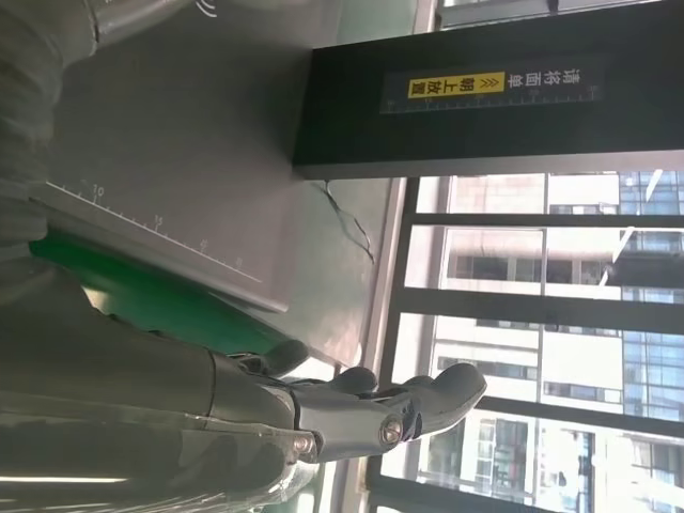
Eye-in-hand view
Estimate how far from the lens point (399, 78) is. 42.5 centimeters
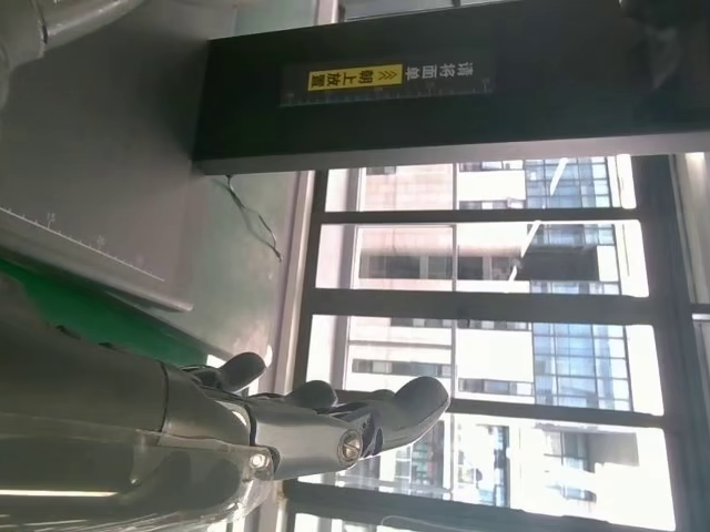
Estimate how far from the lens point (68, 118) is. 28.8 centimeters
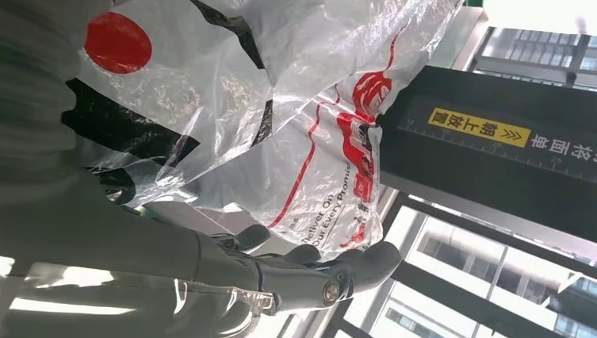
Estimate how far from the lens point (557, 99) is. 28.7 centimeters
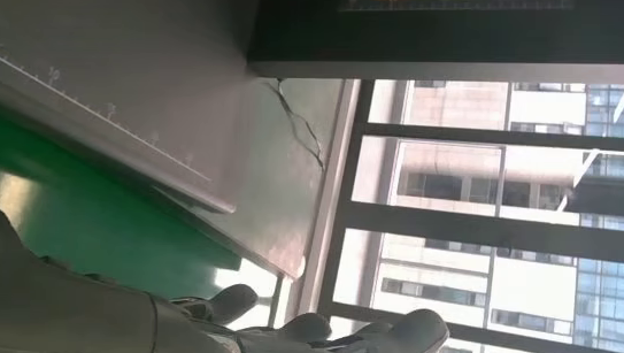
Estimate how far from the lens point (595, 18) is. 37.5 centimeters
